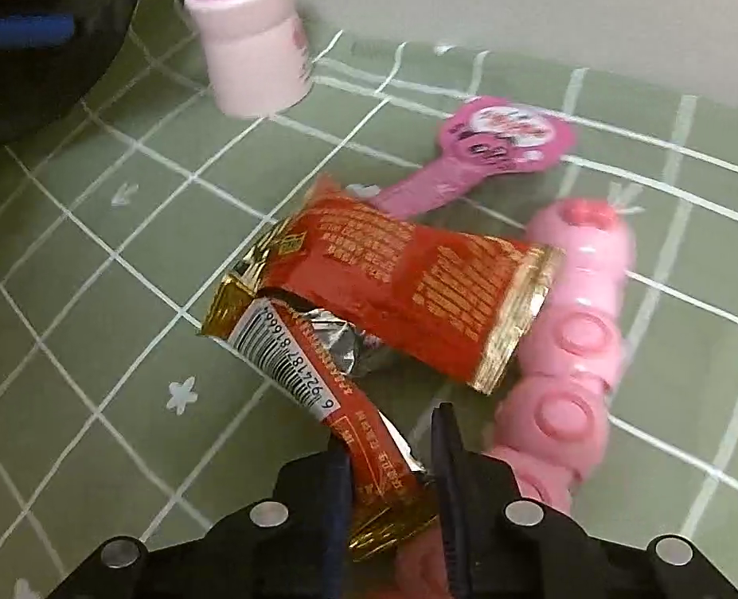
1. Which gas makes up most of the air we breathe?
Nitrogen
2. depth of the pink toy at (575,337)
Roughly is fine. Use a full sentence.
The camera is separated from the pink toy at (575,337) by 117 millimetres.
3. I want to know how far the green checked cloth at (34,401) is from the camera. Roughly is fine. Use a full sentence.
The depth of the green checked cloth at (34,401) is 154 millimetres.
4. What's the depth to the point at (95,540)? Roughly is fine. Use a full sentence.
From the viewpoint of this photo, the point at (95,540) is 128 millimetres away.
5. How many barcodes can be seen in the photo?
There is one barcode.
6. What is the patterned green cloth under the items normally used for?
A cloth like this is normally used to cover and protect a surface.
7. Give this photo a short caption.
Gripper reaching for shiny red and gold wrappers
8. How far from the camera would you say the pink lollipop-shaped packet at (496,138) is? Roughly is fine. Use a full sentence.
Measured from the camera, the pink lollipop-shaped packet at (496,138) is 173 millimetres away.
